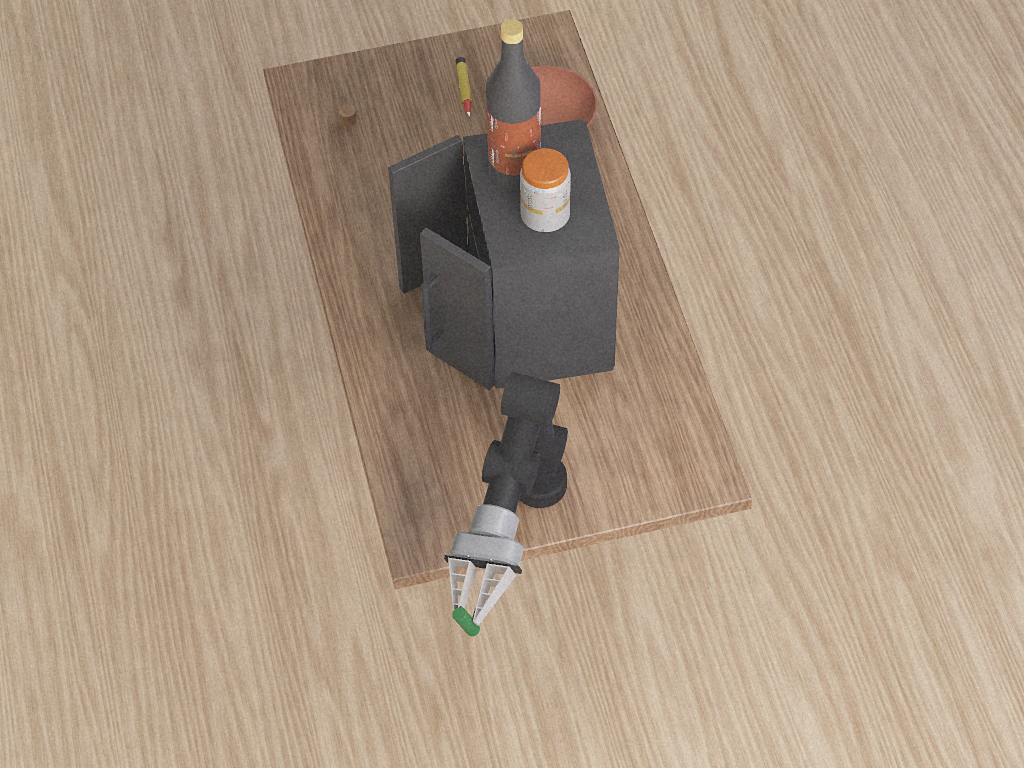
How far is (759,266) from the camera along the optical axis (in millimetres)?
4386

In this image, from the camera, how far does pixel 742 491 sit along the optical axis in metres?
3.211

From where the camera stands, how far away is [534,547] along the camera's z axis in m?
3.163

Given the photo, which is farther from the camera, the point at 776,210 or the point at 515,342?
the point at 776,210

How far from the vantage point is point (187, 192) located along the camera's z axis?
14.825 ft

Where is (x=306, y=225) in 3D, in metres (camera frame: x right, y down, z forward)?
(-0.330, -0.254, 3.510)

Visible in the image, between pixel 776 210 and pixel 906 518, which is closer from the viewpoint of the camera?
pixel 906 518

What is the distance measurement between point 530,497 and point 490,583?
24.8 centimetres

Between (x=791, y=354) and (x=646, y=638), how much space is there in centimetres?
69.2

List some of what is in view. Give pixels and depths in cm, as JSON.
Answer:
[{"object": "bottle", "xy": [512, 110], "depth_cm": 301.5}, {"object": "cylinder", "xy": [465, 621], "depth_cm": 291.9}]

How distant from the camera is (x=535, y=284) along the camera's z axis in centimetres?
312.7

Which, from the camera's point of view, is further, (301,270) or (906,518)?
(301,270)

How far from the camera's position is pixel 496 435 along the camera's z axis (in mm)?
3274

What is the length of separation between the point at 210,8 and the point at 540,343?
1.887 metres

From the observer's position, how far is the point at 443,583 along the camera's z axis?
13.058 feet

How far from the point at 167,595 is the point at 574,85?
1192 millimetres

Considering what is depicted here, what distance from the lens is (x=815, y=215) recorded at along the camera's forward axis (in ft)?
14.630

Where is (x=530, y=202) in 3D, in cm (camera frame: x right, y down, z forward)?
(2.6, -25.5, 306.8)
